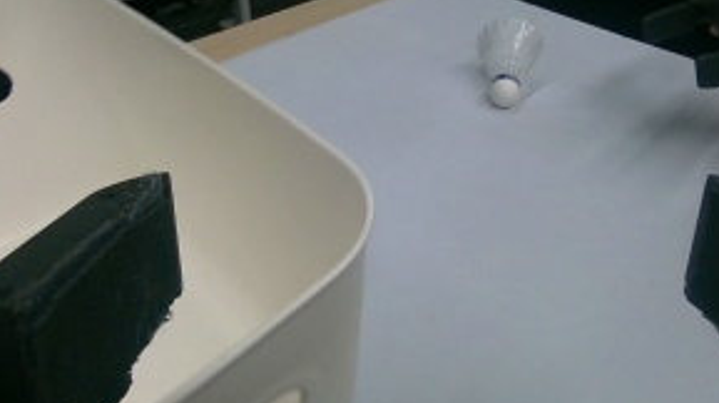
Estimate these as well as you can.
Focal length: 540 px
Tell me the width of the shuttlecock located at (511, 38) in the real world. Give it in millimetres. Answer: 51
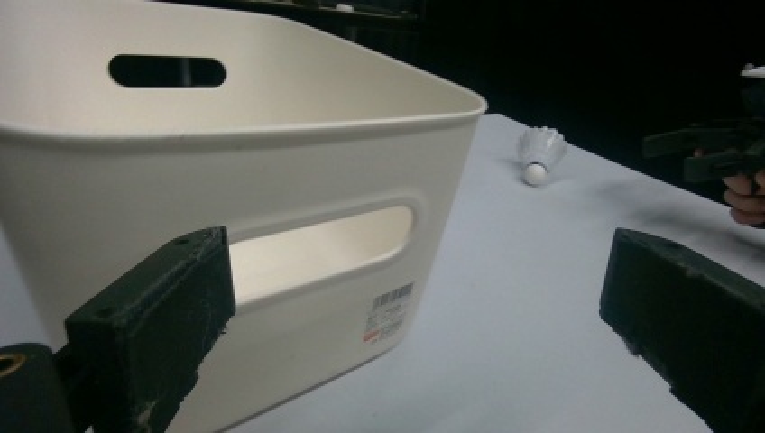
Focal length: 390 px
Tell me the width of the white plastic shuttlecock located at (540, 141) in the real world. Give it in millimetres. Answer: 55
